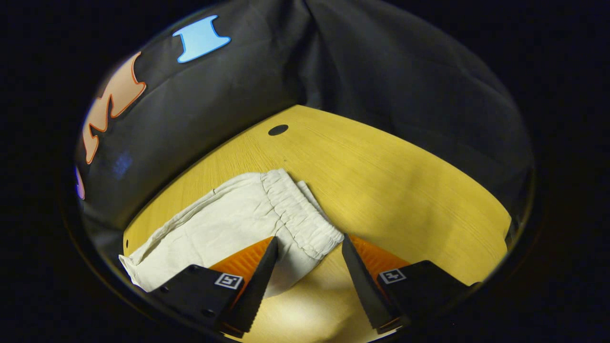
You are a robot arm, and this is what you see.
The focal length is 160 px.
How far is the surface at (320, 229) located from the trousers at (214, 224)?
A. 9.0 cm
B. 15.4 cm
B
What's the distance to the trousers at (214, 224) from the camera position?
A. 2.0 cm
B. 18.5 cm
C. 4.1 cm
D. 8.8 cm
B
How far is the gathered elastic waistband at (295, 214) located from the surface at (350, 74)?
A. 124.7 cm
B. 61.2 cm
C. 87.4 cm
B
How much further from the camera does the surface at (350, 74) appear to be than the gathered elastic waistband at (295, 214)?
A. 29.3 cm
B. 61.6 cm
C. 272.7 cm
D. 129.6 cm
A
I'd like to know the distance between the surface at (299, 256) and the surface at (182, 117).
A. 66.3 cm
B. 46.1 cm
B
